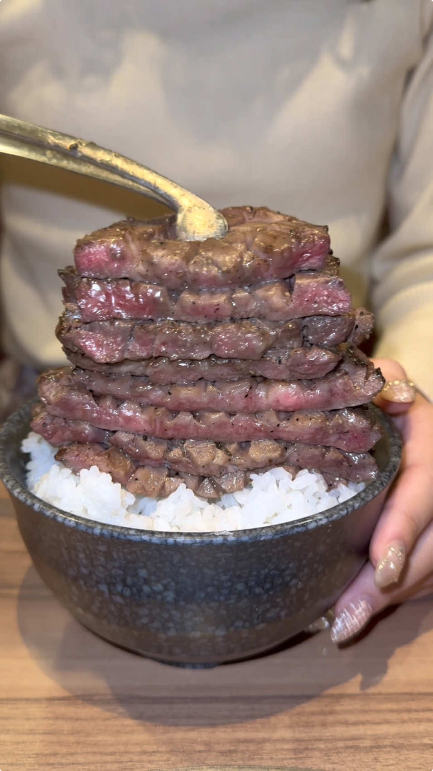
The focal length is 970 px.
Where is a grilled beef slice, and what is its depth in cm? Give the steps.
Pixel: (175, 448)
Endpoints: (35, 429), (372, 466)
Size in pixels = sqrt((372 - 35)**2 + (466 - 429)**2) = 339 px
Physical size ~ 11.5 cm
Depth = focal length * physical size / size in pixels = 970 * 11.5 / 339 = 32.9 cm
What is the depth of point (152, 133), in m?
0.45
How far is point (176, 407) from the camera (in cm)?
32.4
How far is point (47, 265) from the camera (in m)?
0.49
